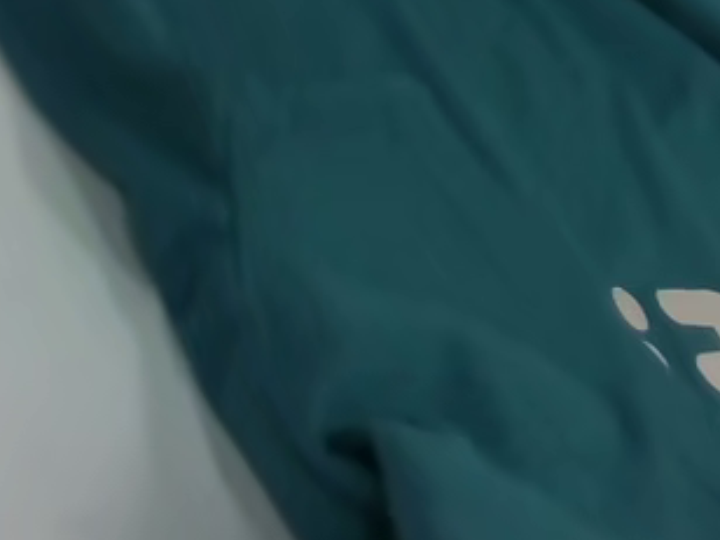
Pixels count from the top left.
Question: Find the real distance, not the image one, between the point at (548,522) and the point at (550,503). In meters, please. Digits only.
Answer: 0.007

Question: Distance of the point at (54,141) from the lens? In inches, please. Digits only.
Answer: 11.6

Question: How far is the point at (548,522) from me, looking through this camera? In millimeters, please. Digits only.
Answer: 271

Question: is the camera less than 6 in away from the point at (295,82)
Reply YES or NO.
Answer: NO

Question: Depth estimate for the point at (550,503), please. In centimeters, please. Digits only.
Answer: 27.8

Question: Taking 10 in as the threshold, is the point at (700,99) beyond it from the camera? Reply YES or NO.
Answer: YES

